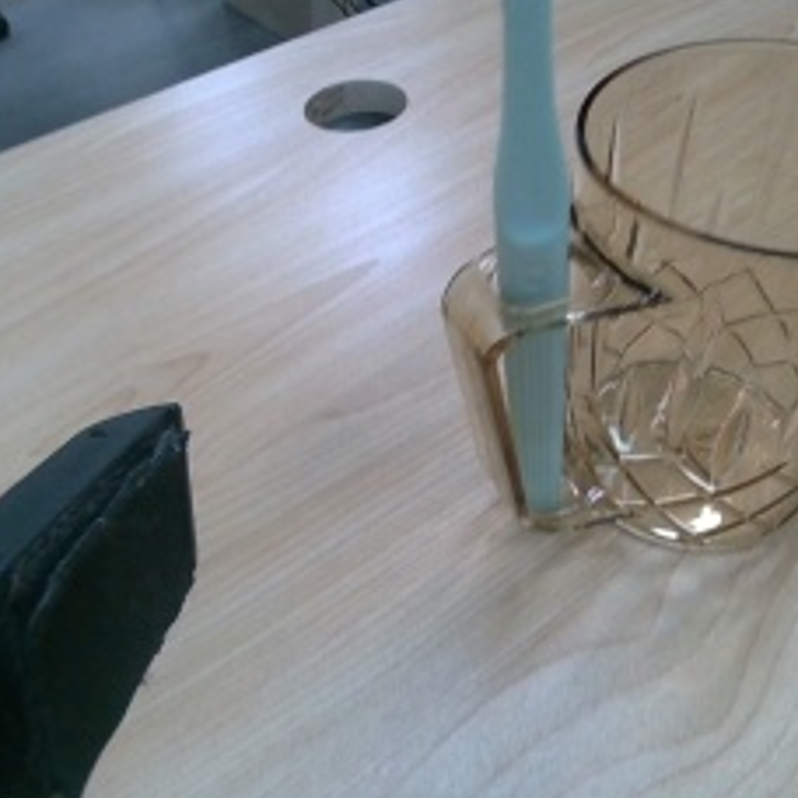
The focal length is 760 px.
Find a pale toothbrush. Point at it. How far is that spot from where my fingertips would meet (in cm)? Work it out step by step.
Where the fingertips would meet: pixel (495, 446), depth ≈ 11.4 cm
Pale toothbrush: pixel (530, 239), depth ≈ 12.6 cm
Ahead = object depth - fingertip depth = 12.6 - 11.4 = 1.2 cm
Right of the fingertips ≈ 0.7 cm
Down from the fingertips ≈ -3.3 cm
Straight-line distance = √(ahead² + right² + down²) = √(1.2² + 0.7² + (-3.3)²) = 3.6 cm
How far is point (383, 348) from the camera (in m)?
0.254
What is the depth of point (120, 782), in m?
0.170
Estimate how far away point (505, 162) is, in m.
0.116
